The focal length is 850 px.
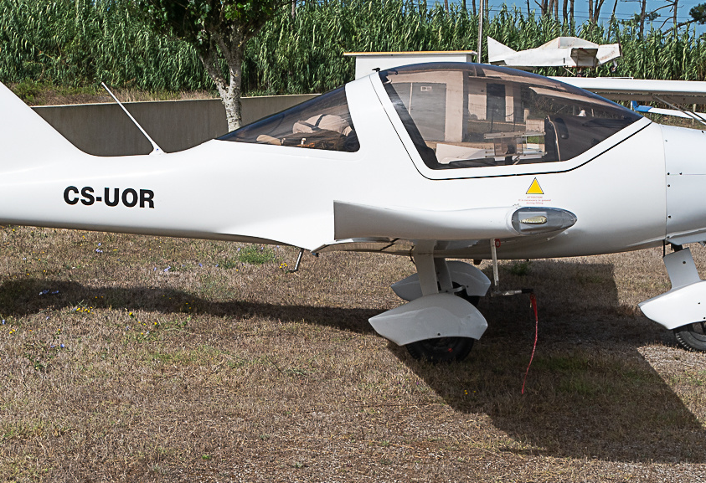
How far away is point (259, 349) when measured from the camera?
5.96 m

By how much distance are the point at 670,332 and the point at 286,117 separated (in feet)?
10.7

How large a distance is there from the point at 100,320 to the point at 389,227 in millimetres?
2869

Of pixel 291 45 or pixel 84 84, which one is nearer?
pixel 84 84

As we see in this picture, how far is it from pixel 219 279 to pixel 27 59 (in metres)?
13.8

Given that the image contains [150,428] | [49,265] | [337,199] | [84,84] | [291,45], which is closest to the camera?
[150,428]

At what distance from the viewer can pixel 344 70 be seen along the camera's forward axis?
25.9 meters

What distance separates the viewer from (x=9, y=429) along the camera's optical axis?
4367 millimetres

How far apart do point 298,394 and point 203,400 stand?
1.89 ft

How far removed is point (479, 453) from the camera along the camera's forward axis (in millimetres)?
4481

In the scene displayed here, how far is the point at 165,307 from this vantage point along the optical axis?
22.7 feet

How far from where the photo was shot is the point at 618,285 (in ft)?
27.1

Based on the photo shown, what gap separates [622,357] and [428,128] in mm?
2164

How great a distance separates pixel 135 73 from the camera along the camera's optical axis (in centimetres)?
2010

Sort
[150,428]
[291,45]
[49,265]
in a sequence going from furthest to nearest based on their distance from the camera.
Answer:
1. [291,45]
2. [49,265]
3. [150,428]

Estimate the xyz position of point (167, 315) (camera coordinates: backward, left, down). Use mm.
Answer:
(-6697, 1479, 583)

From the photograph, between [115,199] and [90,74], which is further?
[90,74]

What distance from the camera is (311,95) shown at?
23726 millimetres

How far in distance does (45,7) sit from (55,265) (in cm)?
1425

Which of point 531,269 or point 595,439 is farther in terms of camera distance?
point 531,269

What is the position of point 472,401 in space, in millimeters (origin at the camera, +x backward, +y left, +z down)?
(-5183, -708, 949)

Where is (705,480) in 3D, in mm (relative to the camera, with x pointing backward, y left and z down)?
(-4230, -1670, 1133)

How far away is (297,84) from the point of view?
79.1 feet
